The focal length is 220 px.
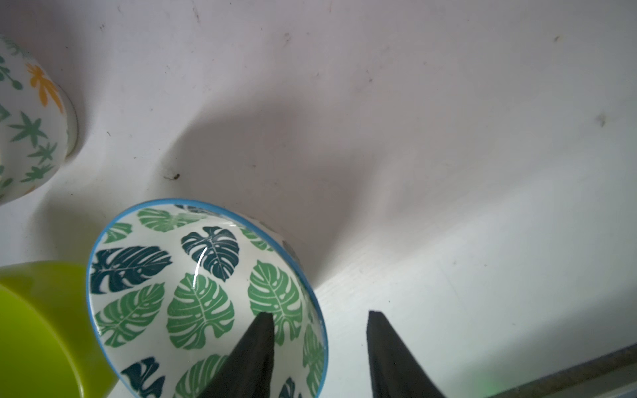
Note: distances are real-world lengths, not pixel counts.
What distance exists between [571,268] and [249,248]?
0.181m

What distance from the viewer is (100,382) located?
0.433 ft

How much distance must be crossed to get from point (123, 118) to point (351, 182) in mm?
154

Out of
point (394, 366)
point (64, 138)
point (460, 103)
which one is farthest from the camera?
point (64, 138)

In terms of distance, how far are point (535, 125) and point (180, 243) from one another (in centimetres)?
19.9

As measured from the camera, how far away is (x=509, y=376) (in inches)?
5.47

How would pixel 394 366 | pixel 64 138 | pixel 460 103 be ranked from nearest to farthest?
pixel 394 366 < pixel 460 103 < pixel 64 138

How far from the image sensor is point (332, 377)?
163 mm

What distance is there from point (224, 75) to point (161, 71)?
42mm

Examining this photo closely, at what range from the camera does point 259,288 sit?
150mm

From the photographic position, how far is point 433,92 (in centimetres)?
11.4

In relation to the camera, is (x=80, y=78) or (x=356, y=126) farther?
(x=80, y=78)

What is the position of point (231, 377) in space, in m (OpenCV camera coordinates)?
(-0.024, 0.047, 0.062)

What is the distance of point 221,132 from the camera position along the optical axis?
5.38 inches

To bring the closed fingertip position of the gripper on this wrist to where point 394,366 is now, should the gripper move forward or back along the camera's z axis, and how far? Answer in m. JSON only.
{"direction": "back", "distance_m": 0.030}

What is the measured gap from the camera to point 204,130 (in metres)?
0.138

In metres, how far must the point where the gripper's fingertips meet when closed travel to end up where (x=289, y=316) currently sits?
0.050

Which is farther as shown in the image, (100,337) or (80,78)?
(80,78)

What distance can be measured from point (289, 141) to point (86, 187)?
158mm

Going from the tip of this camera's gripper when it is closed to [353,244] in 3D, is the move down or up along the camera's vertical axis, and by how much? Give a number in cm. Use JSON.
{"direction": "up", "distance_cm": 2.3}

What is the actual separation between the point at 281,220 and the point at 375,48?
0.104m

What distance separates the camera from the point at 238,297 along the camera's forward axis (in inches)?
5.96

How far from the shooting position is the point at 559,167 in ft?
0.363

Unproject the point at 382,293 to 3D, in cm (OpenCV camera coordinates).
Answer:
(4.1, 5.7, 14.2)

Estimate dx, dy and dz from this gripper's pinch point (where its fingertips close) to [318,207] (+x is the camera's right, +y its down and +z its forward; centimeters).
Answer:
(-0.1, -4.5, 4.2)

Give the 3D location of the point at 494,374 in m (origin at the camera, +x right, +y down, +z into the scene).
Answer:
(0.111, 0.104, 0.140)
